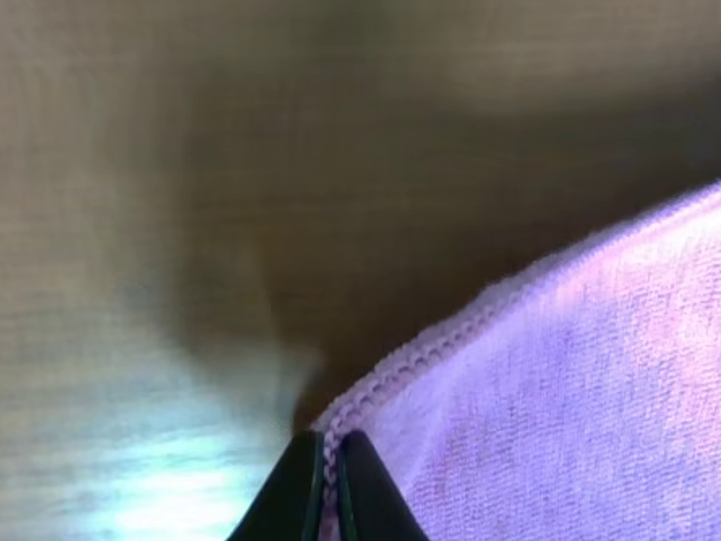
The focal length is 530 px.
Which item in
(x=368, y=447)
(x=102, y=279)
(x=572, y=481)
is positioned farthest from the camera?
(x=572, y=481)

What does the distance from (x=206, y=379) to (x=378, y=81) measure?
9.6 cm

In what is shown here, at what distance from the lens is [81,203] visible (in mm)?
135

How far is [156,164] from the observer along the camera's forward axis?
13.9 centimetres

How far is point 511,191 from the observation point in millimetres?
158

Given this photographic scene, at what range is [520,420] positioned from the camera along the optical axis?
0.155 metres

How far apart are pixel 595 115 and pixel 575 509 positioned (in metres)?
0.118

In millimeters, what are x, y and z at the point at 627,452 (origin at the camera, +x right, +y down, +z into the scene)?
(80, 55, 163)

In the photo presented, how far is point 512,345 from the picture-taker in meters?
0.153

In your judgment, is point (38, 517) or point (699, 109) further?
point (699, 109)

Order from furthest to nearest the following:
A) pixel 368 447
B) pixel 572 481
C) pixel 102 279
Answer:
pixel 572 481 → pixel 102 279 → pixel 368 447

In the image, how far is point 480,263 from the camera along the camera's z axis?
0.157m

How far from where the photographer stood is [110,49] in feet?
0.442

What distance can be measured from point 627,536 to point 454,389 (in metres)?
0.074

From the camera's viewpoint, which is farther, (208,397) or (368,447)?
(208,397)

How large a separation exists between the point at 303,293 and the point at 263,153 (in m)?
0.041

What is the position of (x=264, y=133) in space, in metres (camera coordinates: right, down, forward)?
(-0.027, -0.038, 0.143)

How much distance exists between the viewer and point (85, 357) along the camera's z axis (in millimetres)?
138

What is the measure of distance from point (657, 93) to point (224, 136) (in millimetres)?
130

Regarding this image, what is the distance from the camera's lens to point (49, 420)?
0.137 metres

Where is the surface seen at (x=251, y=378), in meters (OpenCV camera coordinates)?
(-0.031, 0.030, 0.147)

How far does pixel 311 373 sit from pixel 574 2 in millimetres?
133

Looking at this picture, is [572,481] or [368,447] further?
[572,481]
